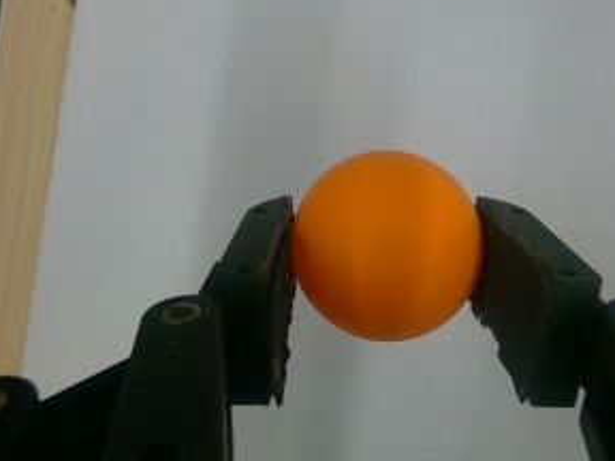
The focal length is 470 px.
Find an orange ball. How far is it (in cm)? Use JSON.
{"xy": [385, 242], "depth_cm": 7.8}
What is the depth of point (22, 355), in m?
0.338
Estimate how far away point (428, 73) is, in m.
0.257
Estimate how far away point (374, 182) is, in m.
0.083
